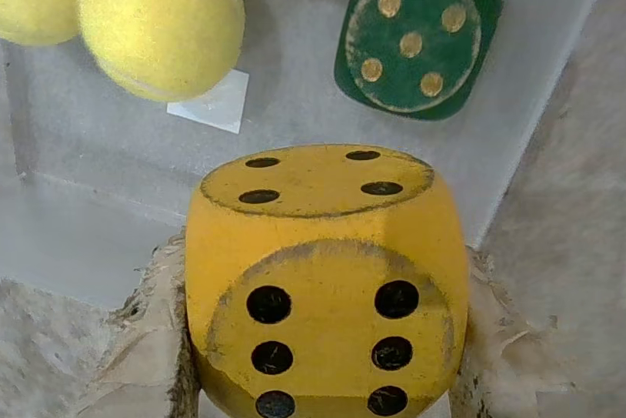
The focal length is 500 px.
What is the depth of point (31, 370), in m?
0.417
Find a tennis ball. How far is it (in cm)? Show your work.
Location: (163, 43)
Edges: (91, 50), (239, 50)
Size in the image = 239 − 91 = 148 px
Real size ≈ 6.2 cm
Distance from the camera = focal length × real size / size in the image = 500 × 6.2 / 148 = 20.9 cm
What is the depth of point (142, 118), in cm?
27.6
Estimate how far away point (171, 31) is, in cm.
19.3
